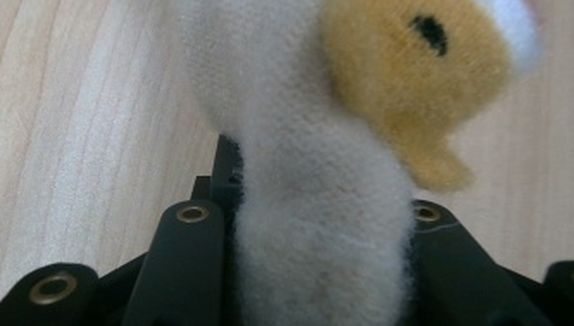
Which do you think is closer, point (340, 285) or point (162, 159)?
point (340, 285)

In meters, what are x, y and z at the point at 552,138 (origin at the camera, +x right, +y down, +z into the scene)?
(0.092, -0.008, 0.136)

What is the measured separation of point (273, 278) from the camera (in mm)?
67

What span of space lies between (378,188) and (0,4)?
0.14m

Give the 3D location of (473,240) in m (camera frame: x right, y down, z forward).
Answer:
(0.036, 0.015, 0.075)

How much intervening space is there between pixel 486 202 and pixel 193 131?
99 mm

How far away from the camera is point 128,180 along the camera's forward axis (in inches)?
4.50

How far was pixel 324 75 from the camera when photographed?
0.217 feet

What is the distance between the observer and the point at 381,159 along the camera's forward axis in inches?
2.73

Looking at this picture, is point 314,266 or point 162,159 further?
point 162,159

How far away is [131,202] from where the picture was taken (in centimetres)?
11.3

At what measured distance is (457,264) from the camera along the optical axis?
2.63 inches

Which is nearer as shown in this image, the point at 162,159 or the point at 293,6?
the point at 293,6

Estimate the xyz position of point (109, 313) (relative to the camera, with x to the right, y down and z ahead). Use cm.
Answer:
(-3.2, 2.7, 6.6)

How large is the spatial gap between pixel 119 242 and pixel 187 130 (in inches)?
1.60

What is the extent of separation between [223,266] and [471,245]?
0.05 meters

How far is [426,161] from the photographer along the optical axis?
0.07 meters

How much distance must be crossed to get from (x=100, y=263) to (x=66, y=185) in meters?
0.03

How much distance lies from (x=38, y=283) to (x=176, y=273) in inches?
0.91

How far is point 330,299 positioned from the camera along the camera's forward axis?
0.07 metres

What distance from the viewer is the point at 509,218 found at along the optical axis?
0.13 meters
